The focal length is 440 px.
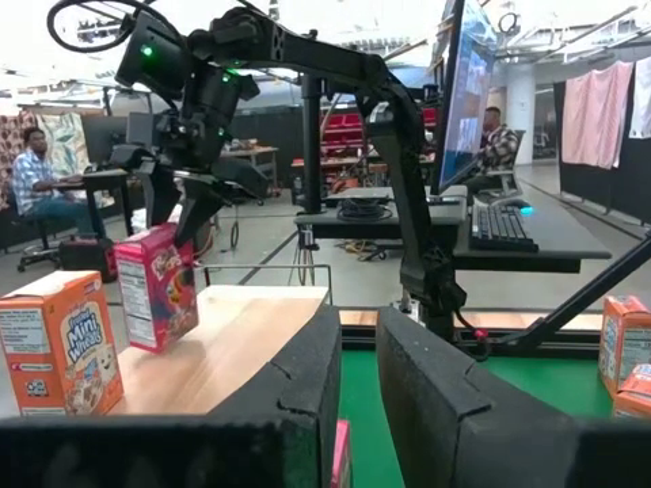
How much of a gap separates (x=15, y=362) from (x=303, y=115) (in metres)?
1.017

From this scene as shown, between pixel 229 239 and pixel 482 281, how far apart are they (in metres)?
2.613

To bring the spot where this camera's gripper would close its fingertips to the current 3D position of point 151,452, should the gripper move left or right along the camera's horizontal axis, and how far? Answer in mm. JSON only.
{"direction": "left", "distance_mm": 23}

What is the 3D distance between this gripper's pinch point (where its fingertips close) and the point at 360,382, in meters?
0.584

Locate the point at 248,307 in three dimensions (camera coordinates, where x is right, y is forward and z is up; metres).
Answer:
(-0.105, 0.599, -0.086)

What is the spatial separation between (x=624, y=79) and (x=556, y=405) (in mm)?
4922

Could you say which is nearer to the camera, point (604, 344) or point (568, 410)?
point (568, 410)

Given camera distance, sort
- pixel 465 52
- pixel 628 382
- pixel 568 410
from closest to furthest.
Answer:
pixel 628 382, pixel 568 410, pixel 465 52

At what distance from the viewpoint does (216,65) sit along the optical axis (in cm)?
49.8

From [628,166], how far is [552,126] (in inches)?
39.35

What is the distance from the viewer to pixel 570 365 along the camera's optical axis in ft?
2.204

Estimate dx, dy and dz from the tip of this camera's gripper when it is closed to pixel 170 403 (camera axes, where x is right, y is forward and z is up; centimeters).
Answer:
(-14.7, 27.8, -12.2)

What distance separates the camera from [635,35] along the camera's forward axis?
438.9 centimetres

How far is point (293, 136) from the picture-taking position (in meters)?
5.333

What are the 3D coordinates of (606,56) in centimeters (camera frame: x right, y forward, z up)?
(305.2, 478.9, 203.9)

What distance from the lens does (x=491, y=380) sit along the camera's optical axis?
6.8 cm

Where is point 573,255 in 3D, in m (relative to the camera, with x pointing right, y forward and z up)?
(0.575, 1.025, -0.027)

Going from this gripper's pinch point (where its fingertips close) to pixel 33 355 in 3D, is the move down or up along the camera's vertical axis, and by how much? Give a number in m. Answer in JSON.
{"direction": "down", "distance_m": 0.063}

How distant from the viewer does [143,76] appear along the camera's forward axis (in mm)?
464

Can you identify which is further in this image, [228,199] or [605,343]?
[605,343]

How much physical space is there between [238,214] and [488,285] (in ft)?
11.397

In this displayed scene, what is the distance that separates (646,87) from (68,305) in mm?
4930

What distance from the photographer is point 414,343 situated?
8.3cm

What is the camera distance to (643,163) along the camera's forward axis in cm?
431.0

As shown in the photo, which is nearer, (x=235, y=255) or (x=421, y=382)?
(x=421, y=382)

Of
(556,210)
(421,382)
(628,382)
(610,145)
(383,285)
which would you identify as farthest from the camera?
(610,145)

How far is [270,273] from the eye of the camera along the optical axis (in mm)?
3801
